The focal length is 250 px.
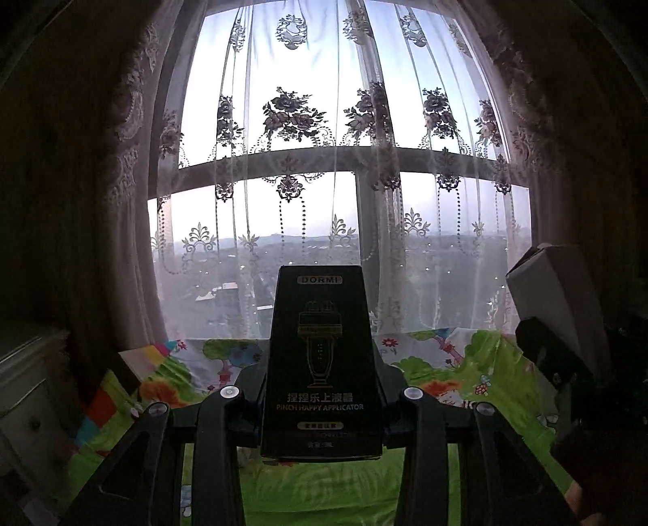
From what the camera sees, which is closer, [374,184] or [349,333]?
[349,333]

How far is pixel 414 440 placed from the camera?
0.057 m

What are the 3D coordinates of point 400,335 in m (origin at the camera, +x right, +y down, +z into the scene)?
(0.230, 0.161, 0.678)

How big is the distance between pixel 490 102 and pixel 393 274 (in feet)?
2.317

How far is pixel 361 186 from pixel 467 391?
0.580m

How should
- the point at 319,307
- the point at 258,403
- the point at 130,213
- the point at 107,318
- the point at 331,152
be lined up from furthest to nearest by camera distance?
the point at 331,152, the point at 130,213, the point at 107,318, the point at 319,307, the point at 258,403

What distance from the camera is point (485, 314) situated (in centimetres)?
70.1

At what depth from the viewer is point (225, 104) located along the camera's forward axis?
1.875ft

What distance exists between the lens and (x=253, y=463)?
0.301m

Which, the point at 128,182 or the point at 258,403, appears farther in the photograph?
the point at 128,182

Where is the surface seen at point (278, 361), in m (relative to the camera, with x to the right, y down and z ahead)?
(-0.015, 0.030, 0.087)

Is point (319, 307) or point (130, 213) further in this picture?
point (130, 213)

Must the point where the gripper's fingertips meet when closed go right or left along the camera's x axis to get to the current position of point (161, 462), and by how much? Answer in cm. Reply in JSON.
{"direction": "left", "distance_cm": 4.5}

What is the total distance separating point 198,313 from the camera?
67.8 cm

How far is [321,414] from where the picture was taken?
0.073 metres

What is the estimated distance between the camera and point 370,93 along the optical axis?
1.879 ft

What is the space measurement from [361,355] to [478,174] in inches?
31.37

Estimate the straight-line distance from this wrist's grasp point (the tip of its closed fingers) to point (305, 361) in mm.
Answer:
45

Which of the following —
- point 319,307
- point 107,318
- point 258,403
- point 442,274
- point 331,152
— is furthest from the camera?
point 442,274

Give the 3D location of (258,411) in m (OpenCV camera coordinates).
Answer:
(-0.020, 0.044, 0.073)

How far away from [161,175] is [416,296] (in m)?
0.843

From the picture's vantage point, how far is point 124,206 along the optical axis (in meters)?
0.418

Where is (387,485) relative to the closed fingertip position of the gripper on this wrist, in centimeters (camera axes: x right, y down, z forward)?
(9.3, 24.8, 11.6)

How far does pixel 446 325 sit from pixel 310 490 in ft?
2.080

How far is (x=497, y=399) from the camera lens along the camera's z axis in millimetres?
368

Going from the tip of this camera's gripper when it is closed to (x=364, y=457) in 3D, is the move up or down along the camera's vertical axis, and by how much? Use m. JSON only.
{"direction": "down", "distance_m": 0.022}

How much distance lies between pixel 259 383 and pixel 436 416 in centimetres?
6.2
